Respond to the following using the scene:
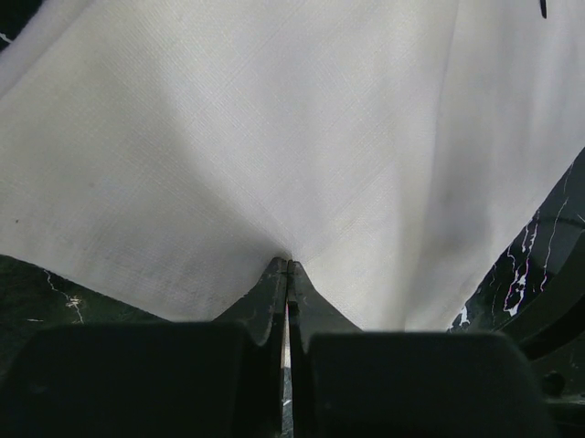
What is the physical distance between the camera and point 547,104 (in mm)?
200

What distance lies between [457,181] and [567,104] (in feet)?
0.30

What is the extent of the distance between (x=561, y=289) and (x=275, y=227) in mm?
118

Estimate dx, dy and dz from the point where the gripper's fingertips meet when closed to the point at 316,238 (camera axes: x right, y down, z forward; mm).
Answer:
(12, -12, 5)

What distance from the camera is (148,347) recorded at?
33mm

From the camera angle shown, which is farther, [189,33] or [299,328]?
[189,33]

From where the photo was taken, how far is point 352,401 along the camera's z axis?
0.03 metres

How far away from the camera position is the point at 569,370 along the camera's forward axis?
0.407ft

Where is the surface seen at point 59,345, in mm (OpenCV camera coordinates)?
(-22, 12, 33)

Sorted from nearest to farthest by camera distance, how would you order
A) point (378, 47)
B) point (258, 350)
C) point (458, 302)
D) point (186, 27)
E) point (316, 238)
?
1. point (258, 350)
2. point (186, 27)
3. point (378, 47)
4. point (316, 238)
5. point (458, 302)

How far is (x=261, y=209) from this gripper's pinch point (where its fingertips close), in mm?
29

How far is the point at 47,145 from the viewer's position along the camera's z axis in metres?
0.10

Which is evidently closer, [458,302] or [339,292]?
[339,292]

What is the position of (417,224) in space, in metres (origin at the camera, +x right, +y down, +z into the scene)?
(0.063, 0.001, 0.181)

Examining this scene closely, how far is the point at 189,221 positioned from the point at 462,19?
14.1cm

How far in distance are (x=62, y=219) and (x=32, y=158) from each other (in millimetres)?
19

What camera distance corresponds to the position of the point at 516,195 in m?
0.22

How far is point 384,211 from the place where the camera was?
6.52 inches

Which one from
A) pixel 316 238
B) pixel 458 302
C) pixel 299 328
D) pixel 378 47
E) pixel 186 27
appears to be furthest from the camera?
pixel 458 302

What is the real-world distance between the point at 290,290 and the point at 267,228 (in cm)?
3.9

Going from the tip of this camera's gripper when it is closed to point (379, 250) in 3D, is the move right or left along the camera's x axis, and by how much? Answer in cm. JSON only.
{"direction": "right", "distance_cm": 4.4}

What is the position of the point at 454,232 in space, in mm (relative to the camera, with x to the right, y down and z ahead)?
(91, 6, 200)

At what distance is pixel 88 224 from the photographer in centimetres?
11.0

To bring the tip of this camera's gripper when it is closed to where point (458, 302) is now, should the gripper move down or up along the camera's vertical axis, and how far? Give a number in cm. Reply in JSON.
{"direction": "down", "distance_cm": 3.2}

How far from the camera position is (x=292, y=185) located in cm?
14.0

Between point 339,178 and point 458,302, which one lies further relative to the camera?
point 458,302
